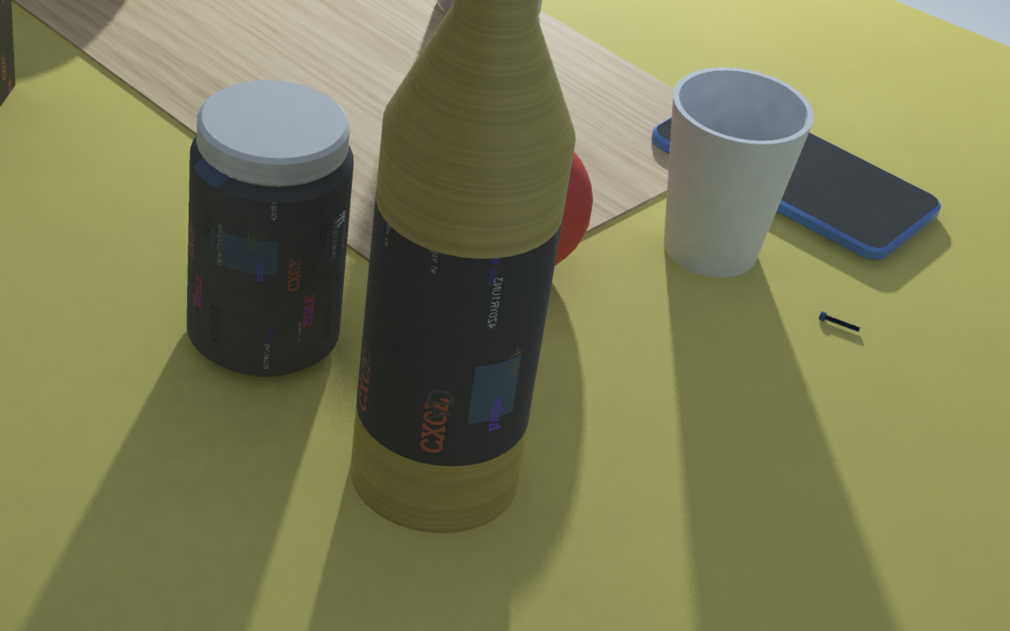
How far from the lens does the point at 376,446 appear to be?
2.644 ft

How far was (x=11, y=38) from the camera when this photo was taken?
1037mm

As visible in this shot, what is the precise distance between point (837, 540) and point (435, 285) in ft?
0.78

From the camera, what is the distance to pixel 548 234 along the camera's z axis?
2.435ft

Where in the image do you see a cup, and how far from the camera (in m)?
(729, 171), 0.944 m

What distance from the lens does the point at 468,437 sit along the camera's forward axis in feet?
2.59

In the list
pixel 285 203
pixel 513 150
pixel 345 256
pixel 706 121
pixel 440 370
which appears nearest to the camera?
pixel 513 150

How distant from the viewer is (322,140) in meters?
0.83

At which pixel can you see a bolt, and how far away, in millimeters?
(838, 322), 972 millimeters

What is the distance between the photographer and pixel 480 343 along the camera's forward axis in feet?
2.48

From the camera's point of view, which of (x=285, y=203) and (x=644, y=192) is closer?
(x=285, y=203)

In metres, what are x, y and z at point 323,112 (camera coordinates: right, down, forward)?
(-0.081, -0.091, 0.845)

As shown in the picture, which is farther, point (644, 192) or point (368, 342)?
point (644, 192)

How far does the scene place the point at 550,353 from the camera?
0.93 metres

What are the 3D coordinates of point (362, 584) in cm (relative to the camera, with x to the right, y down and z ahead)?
(-6.0, 11.3, 79.3)

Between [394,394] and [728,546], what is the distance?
0.559 ft

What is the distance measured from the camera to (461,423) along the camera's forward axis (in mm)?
783

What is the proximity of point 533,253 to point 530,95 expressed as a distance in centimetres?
6.8

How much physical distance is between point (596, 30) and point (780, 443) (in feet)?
1.27
